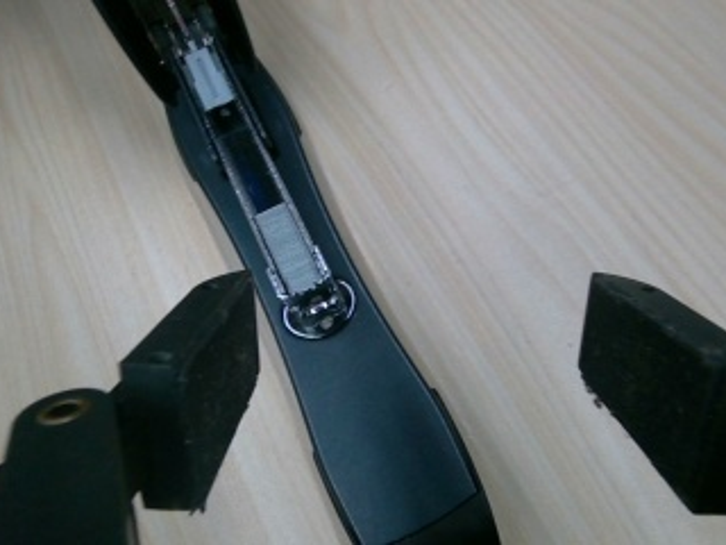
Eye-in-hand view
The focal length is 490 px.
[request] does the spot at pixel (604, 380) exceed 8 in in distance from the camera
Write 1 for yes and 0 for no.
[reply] 0
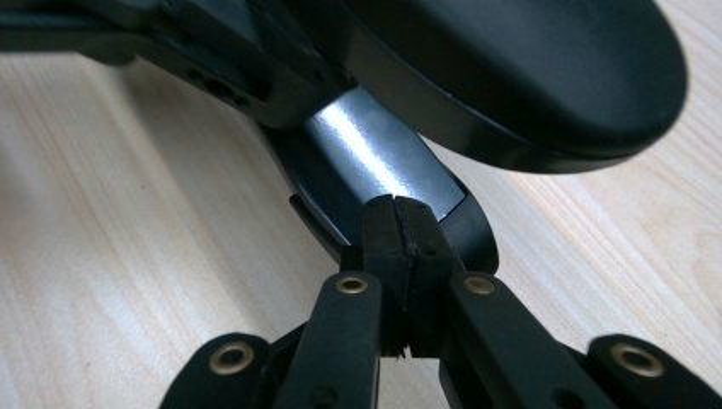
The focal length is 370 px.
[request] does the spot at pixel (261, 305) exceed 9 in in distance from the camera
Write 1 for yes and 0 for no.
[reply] 0
